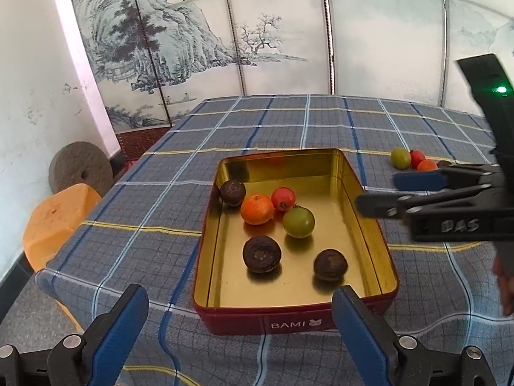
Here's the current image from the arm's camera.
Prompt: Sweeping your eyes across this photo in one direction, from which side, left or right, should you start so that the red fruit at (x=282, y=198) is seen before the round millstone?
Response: right

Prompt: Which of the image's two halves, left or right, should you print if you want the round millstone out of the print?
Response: right

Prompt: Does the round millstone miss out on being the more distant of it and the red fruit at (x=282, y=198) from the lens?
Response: no

